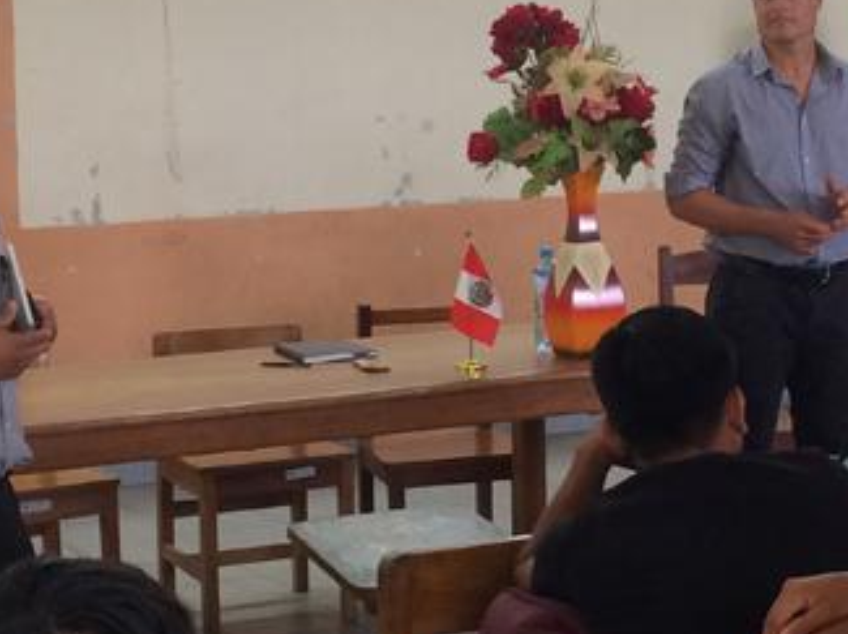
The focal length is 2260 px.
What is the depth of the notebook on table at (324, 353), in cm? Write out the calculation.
Edge pixels: (272, 353), (376, 353)
Actual size ~ 22.8 cm
Size in the image = 376 - 272 = 104 px
Depth = focal length * actual size / size in the image = 2260 * 22.8 / 104 = 495.5 cm
